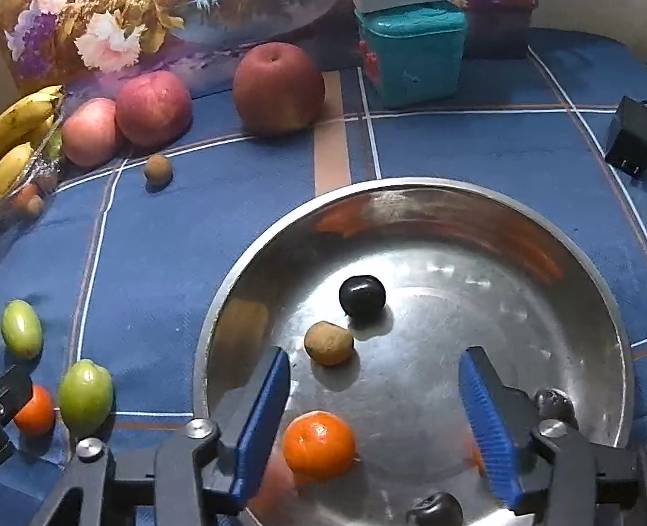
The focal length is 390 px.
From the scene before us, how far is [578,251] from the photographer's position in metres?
0.183

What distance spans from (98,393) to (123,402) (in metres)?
0.024

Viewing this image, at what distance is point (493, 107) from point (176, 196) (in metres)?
0.279

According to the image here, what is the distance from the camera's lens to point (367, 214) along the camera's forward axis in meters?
0.231

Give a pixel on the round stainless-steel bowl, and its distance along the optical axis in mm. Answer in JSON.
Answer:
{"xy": [611, 327], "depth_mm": 160}

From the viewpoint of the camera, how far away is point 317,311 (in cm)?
22.7

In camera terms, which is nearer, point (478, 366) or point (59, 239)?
point (478, 366)

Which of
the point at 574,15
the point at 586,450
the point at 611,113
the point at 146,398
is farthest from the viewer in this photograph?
the point at 574,15

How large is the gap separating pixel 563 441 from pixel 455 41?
287 millimetres

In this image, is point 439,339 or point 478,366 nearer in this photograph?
point 478,366

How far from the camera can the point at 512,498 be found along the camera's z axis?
0.188ft

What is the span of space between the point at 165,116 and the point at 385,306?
0.820 ft

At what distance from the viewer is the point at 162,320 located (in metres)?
0.240

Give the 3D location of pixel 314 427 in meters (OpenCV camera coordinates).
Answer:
(-0.006, 0.077, 0.169)

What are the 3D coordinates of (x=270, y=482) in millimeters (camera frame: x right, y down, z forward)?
(-30, 112, 173)

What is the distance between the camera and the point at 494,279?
0.215 m

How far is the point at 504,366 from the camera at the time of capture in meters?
0.192

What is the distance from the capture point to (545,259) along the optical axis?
197 mm
